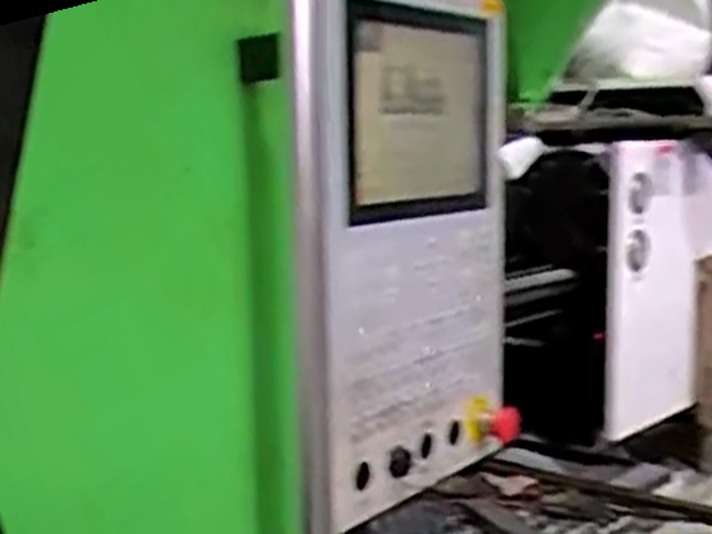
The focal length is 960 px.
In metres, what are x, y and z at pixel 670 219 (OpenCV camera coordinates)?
(0.591, -0.090, 1.825)

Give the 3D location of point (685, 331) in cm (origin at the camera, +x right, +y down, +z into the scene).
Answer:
(65.8, 12.9, 193.6)

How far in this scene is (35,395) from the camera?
635mm

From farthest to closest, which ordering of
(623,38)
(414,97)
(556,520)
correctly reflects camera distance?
(623,38) → (556,520) → (414,97)

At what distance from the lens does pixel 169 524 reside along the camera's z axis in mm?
742

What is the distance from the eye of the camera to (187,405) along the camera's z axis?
750mm

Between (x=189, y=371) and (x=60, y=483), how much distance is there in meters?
0.13

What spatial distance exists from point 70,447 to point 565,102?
1.53m

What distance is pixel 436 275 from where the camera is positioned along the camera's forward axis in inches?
35.17

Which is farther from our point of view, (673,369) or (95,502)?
(673,369)

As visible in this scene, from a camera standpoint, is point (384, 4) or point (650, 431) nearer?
point (384, 4)

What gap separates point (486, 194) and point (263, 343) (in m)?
0.32

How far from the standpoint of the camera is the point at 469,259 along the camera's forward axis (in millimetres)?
941

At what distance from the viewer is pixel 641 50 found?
7.542 ft

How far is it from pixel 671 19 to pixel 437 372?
1726 mm

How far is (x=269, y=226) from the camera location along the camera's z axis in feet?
2.40

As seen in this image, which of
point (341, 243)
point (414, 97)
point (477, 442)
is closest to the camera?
point (341, 243)

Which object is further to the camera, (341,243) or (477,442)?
(477,442)

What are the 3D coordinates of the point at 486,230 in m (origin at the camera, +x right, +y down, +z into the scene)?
(0.130, -0.036, 0.965)

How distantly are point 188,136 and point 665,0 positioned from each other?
6.385 ft

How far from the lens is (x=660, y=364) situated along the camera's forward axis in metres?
1.91

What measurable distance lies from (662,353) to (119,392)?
145.3 centimetres

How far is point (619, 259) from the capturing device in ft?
5.72
